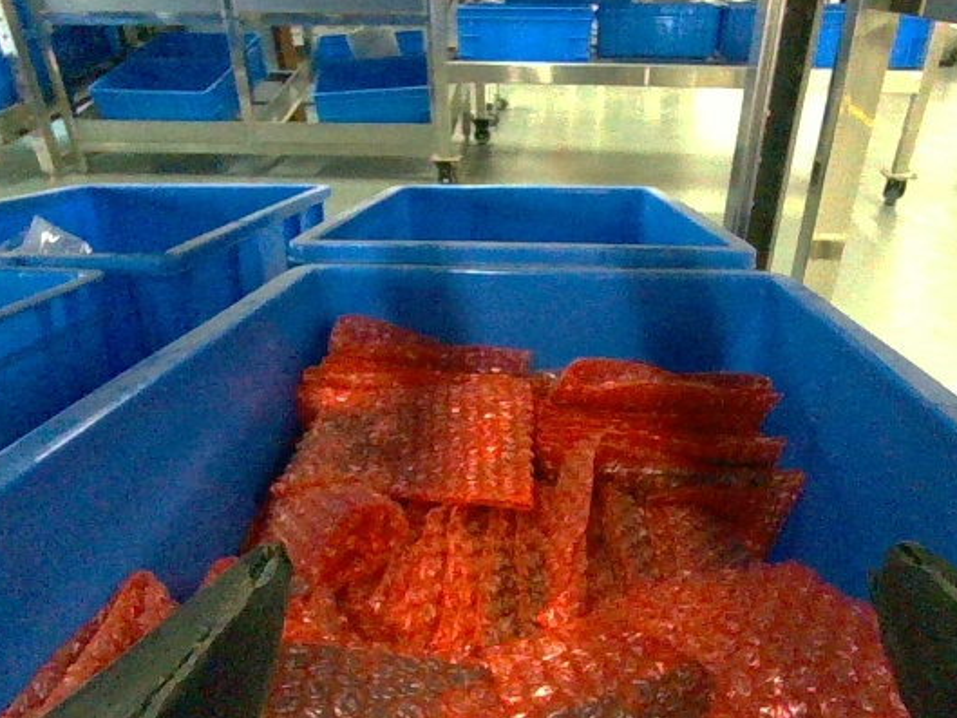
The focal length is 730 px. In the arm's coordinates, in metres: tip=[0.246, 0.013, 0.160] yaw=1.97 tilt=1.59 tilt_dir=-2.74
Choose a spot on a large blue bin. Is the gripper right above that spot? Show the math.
Large blue bin: at (147, 476)
Spot straight below the gripper: below the image
Error right in the image ≈ -0.163 m
Error up in the image ≈ 0.165 m
Image right, in the arm's axes = (cos(yaw), sin(yaw)) = (cos(1.97), sin(1.97)) = (-0.389, 0.921)
Image up, in the arm's axes = (-sin(yaw), cos(yaw)) = (-0.921, -0.389)
Move = error right × image right + error up × image up = -0.163 × (-0.389, 0.921) + 0.165 × (-0.921, -0.389) = (-0.089, -0.214) m
Goal = tip + move = (0.246, 0.013) + (-0.089, -0.214) = (0.157, -0.201) m
Distance to move = √((-0.089)² + (-0.214)²) = 0.232 m
Lined up (within 0.02 m)? 0.232 ≥ 0.02, so no
